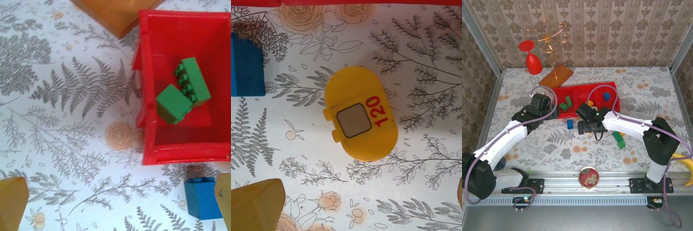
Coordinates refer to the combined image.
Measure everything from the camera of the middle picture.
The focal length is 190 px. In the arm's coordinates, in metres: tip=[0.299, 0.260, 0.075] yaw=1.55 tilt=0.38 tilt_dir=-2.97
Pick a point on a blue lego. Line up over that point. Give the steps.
Blue lego: pixel (238, 65)
Spot straight below the gripper: (374, 166)
Offset right in the image: about -0.090 m
Offset up in the image: about 0.068 m
Image right, in the arm's axes = (cos(yaw), sin(yaw)) = (cos(1.55), sin(1.55)) = (0.021, 1.000)
Image up, in the arm's axes = (-sin(yaw), cos(yaw)) = (-1.000, 0.021)
Move = offset right * image right + offset up * image up = -0.090 * (0.021, 1.000) + 0.068 * (-1.000, 0.021) = (-0.070, -0.089) m
Target = tip + move = (0.299, 0.260) + (-0.070, -0.089) = (0.229, 0.171) m
Length of the move = sqrt((-0.070)^2 + (-0.089)^2) = 0.113 m
Lined up before the move (within 0.02 m)? 0.113 >= 0.02, so no
